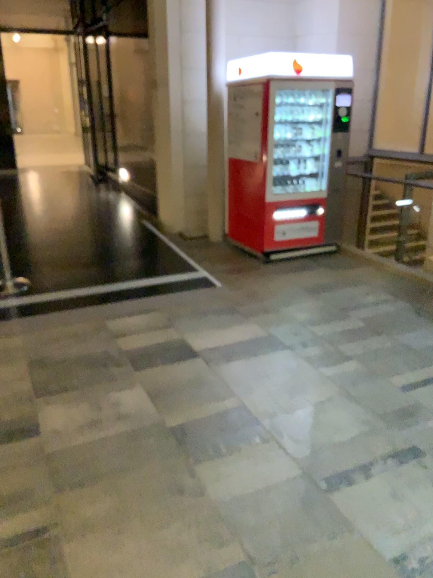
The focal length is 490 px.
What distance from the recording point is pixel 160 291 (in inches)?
173

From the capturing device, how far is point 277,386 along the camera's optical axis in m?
2.91

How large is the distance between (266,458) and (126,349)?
4.63 ft

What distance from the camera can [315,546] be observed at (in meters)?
1.84

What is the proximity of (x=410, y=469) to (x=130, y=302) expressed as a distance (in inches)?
103

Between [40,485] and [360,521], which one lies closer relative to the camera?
[360,521]

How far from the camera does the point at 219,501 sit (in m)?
2.06

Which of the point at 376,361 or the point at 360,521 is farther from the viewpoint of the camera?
the point at 376,361

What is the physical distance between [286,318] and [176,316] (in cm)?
87

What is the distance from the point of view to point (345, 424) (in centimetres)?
255

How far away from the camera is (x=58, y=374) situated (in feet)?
10.0

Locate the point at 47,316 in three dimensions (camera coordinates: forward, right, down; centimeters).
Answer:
(393, -135, 27)

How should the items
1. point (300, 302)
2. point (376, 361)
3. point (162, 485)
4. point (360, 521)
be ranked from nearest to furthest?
point (360, 521)
point (162, 485)
point (376, 361)
point (300, 302)

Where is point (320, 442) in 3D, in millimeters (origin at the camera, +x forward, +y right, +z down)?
(2414, 515, 786)

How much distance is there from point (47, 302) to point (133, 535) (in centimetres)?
264

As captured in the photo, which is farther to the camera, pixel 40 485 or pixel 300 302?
pixel 300 302

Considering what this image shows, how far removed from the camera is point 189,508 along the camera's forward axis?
2.02m

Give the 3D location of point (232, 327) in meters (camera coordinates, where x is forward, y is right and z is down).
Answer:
(3.70, 0.13, 0.34)

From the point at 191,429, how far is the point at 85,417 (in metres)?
0.58

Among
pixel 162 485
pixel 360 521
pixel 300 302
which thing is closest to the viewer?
pixel 360 521

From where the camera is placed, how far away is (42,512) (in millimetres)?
2000

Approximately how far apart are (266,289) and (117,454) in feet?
8.04

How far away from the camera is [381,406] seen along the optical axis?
269 cm
